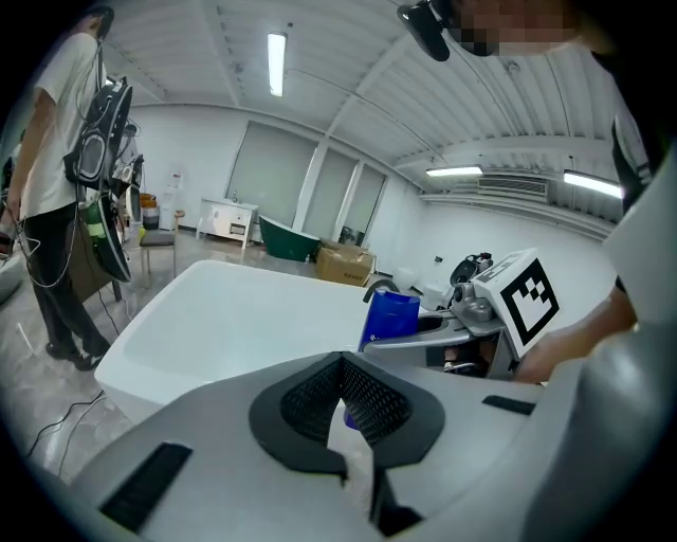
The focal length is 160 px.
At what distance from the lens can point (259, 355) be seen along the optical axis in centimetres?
81.8

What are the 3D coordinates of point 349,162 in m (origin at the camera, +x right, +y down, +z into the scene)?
(0.268, -2.618, 3.366)

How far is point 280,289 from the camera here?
33.66 inches

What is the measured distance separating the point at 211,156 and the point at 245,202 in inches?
50.81

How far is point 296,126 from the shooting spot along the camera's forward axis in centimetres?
266.9

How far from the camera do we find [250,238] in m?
3.203

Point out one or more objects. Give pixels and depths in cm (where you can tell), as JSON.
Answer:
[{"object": "bottle", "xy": [388, 317], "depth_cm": 16.2}, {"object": "person", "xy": [63, 179]}]

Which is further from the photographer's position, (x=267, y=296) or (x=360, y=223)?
(x=360, y=223)

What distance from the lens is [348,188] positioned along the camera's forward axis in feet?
11.683

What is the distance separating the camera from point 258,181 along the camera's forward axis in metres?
2.959

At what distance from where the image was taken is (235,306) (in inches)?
29.69

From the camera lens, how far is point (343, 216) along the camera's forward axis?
3.758 m

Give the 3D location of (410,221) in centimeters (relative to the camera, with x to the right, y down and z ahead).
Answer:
(210.8, -147.1, 429.9)

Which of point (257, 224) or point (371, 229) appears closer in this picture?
point (257, 224)

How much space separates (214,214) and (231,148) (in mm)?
1504

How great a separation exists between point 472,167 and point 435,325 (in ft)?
10.413

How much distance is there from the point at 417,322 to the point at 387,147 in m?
4.025

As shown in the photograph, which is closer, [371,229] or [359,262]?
[359,262]
